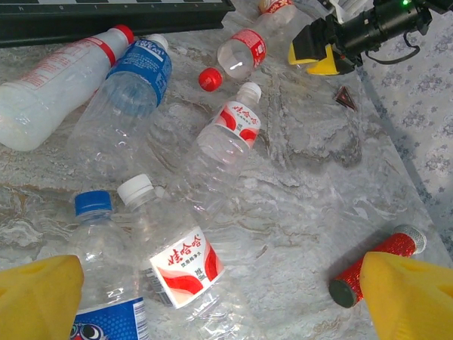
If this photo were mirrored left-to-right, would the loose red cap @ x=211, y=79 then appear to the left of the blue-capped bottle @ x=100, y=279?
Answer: Yes.
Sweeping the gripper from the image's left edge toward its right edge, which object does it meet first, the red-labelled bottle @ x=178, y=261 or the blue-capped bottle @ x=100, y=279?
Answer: The blue-capped bottle.
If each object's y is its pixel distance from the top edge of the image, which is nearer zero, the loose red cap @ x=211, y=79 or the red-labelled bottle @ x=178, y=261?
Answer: The loose red cap.
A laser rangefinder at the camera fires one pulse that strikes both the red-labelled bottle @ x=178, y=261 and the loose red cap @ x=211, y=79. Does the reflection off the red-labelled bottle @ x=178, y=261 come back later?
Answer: No.
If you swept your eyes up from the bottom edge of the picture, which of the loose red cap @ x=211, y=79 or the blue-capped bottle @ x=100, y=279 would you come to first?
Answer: The blue-capped bottle.
